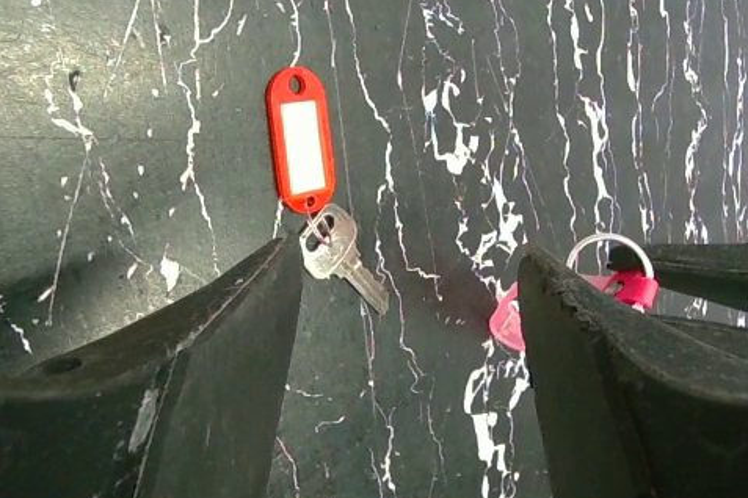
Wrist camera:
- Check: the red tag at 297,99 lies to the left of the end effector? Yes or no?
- yes
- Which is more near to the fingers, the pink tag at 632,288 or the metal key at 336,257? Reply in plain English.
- Between the metal key at 336,257 and the pink tag at 632,288, the end-of-arm tool is nearest to the metal key.
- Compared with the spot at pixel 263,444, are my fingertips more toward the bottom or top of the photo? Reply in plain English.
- The fingertips are closer to the top edge than the spot at pixel 263,444.
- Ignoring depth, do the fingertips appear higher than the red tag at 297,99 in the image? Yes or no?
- No.
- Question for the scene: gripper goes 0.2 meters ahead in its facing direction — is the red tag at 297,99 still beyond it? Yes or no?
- no
